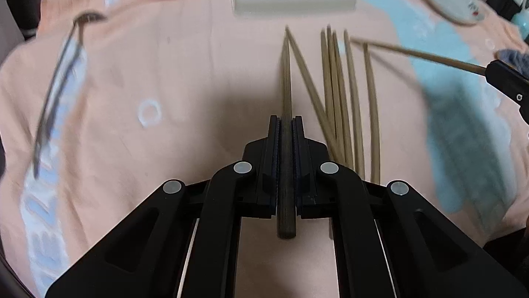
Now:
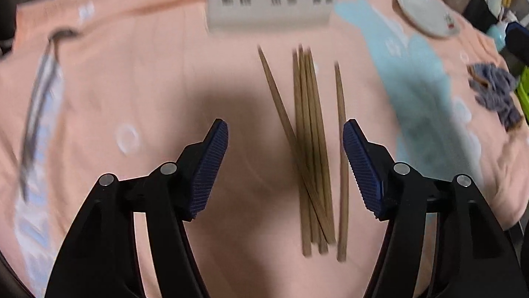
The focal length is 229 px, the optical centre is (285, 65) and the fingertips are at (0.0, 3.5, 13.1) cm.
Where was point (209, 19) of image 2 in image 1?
[235, 1]
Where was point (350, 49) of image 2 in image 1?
[378, 31]
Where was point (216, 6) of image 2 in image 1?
out of view
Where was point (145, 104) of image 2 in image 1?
[170, 80]
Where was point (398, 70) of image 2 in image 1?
[426, 53]
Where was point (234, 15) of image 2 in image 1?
out of view
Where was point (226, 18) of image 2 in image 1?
out of view
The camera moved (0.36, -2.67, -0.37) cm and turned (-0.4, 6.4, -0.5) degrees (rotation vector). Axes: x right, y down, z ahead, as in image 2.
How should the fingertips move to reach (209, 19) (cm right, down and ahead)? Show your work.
Match in image 1: (235, 1)
Lens distortion: small
With the camera's turn undone = (235, 1) rotated by (0.4, -6.4, 0.5) degrees = (208, -3)
Parallax in y = -3 - 19 = -22 px
Pixels from centre = -3 - 65 = -68 px
Depth = (focal length · move down - pixels from centre · move ahead) / parallax = (229 · (-2.67) - (-68) · (-0.37)) / (-22) = (-611.43 - 25.16) / (-22) = -636.59 / (-22) = 28.9 cm
Right of the camera ≈ -10.3 cm
Down from the camera ≈ -6.2 cm
From the fingertips = (right, down, depth) - fingertips = (-10.3, -6.2, 28.9) - (0.0, 3.5, 13.1) = (-10.3, -9.7, 15.8) cm
Is that point where the fingertips would close? no
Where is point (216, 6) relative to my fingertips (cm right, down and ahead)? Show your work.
Match in image 1: out of view, so can't triangulate
Depth ≈ 26.5 cm
Right of the camera ≈ -8.5 cm
Down from the camera ≈ -7.2 cm
From the fingertips = (right, down, depth) - fingertips = (-8.5, -7.2, 26.5) - (0.0, 3.5, 13.1) = (-8.5, -10.7, 13.4) cm
Is that point where the fingertips would close? no
